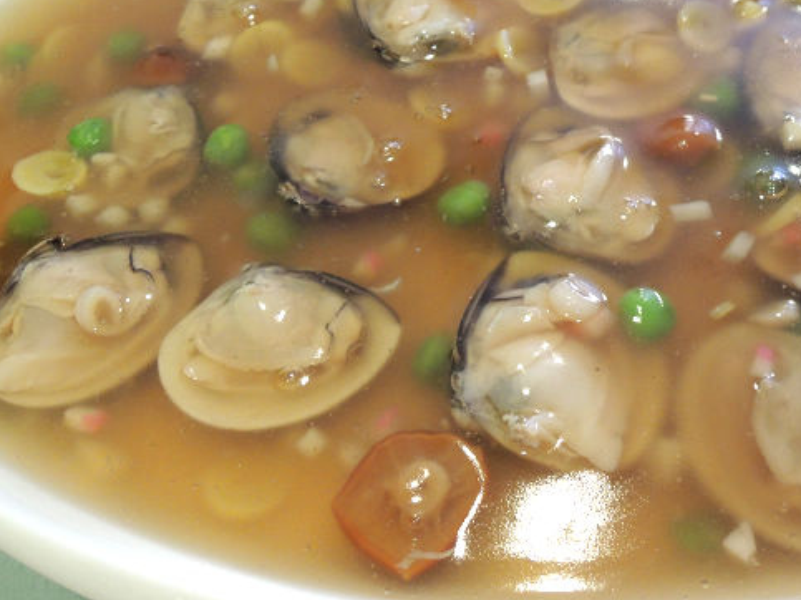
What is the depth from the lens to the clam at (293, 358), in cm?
17.3
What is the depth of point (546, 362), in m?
0.159
